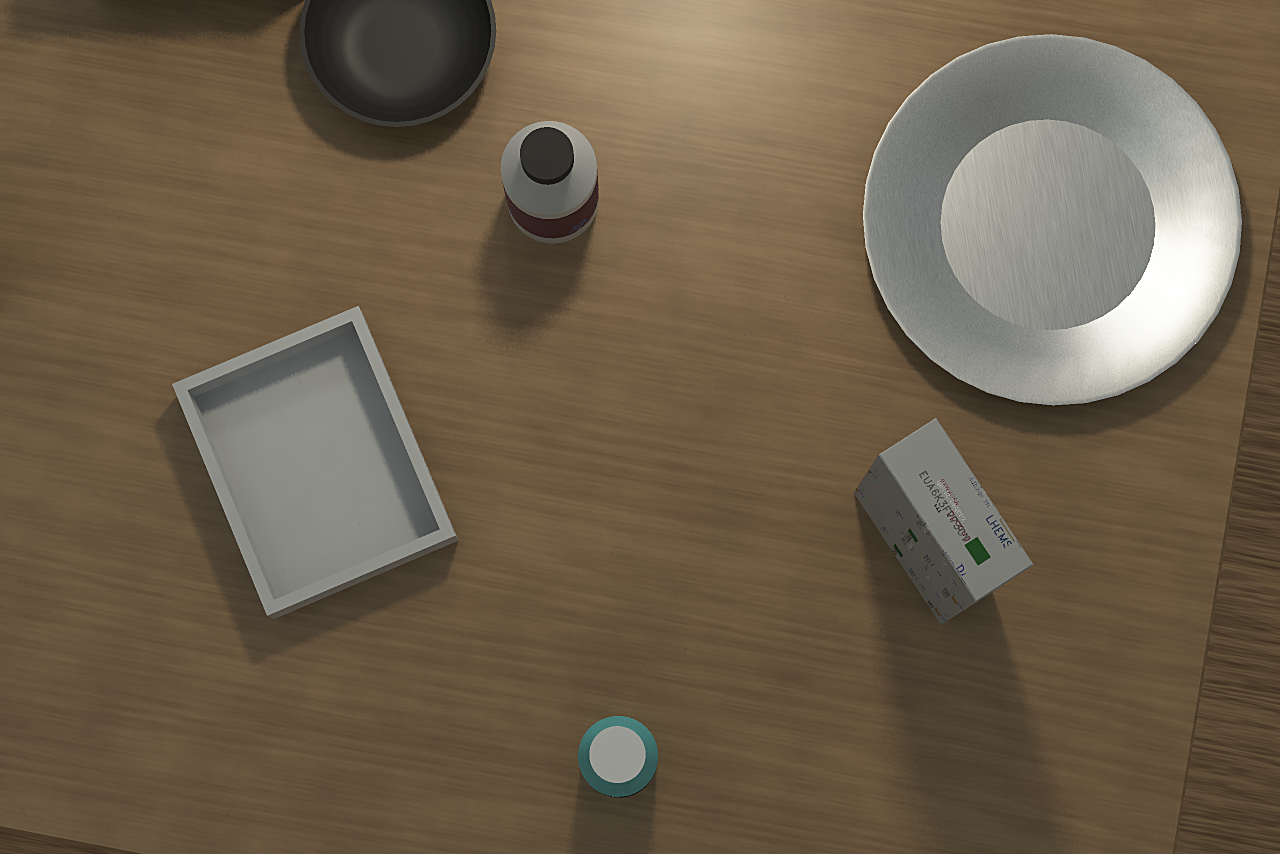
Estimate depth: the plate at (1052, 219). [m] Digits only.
1.63
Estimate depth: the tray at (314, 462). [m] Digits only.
1.61
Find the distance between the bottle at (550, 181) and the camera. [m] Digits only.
1.52
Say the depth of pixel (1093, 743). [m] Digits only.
1.59
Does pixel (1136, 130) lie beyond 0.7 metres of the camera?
yes
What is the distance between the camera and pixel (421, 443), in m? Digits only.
1.61
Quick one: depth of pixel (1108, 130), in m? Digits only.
1.63
